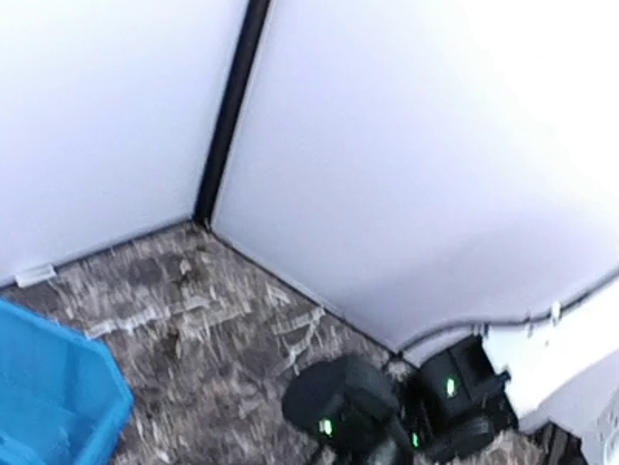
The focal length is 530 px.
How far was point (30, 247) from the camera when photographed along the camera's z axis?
2.239ft

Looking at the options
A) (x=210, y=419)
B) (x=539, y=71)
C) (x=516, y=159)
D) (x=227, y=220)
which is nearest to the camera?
(x=210, y=419)

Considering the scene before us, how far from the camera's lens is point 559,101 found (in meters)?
0.651

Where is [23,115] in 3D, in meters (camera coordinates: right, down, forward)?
(-0.347, -0.145, 0.572)

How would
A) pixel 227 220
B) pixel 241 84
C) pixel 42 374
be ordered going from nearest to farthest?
pixel 42 374
pixel 241 84
pixel 227 220

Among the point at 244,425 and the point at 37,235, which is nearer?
the point at 244,425

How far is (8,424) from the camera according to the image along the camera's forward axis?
1.535 ft

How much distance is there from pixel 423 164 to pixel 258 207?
1.075 ft

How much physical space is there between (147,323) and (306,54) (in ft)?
1.600

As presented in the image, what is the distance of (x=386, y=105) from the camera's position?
0.784 meters

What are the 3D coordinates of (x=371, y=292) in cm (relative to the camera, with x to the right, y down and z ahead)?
(10.4, 10.0, 88.3)

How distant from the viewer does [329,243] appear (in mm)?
902

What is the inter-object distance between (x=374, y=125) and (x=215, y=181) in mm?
333

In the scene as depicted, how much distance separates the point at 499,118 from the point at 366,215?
0.266 m

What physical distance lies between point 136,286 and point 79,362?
0.895ft

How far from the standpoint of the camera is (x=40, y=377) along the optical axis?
497mm

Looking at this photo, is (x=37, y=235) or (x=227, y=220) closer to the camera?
(x=37, y=235)

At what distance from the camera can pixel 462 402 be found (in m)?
0.366

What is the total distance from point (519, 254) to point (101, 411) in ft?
1.946

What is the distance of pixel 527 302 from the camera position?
2.438ft

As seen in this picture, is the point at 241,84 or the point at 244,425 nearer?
the point at 244,425

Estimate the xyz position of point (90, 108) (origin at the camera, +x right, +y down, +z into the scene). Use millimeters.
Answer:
(-295, -169, 663)

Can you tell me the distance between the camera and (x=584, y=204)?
26.30 inches
